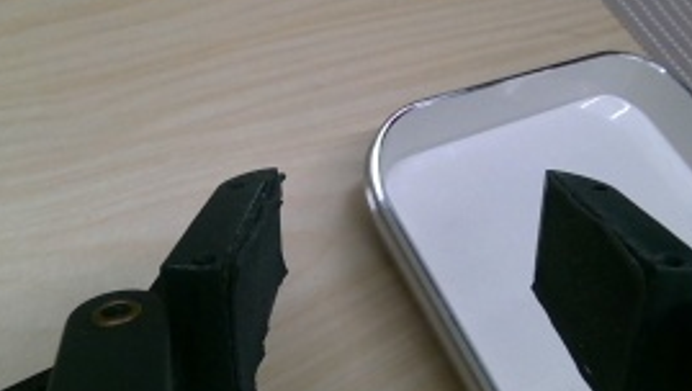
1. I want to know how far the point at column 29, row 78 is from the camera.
17.8 cm
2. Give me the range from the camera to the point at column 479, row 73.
23.3 cm
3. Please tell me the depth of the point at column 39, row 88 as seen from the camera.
17.7 cm
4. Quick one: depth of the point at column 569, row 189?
9.2 cm
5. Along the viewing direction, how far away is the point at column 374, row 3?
23.8 cm
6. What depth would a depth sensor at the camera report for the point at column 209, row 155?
18.0 cm
